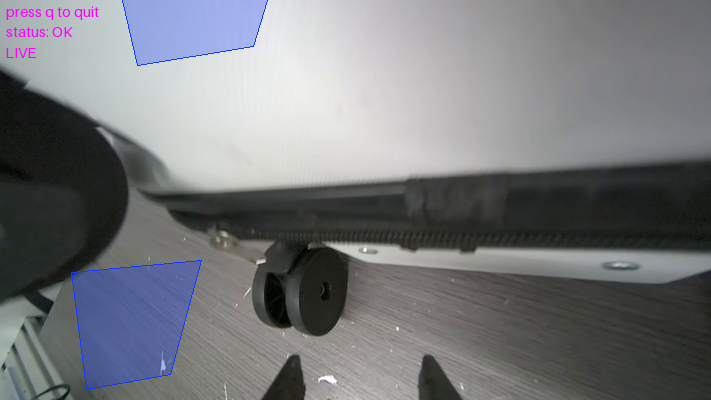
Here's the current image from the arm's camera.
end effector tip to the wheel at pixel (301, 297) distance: 9 centimeters
